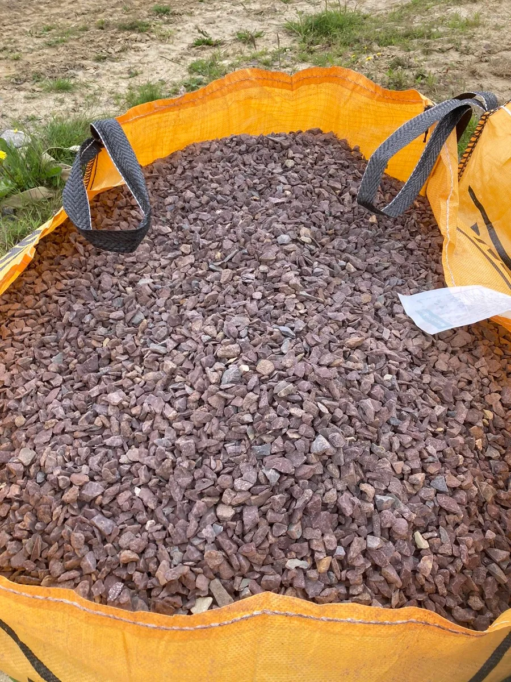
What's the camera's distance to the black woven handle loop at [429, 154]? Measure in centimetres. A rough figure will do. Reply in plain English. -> The distance between the lens and the black woven handle loop at [429, 154] is 115 centimetres.
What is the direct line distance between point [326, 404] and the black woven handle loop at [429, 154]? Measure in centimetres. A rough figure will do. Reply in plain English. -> Taking depth into account, point [326, 404] and the black woven handle loop at [429, 154] are 45 centimetres apart.
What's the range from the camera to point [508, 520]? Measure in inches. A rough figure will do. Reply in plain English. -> From where the picture was taken, point [508, 520] is about 38 inches away.
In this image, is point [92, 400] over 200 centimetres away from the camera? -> No.
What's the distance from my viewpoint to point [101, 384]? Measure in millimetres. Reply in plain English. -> In this image, the depth of point [101, 384] is roughly 1025 millimetres.
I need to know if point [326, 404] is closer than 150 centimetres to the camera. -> Yes.
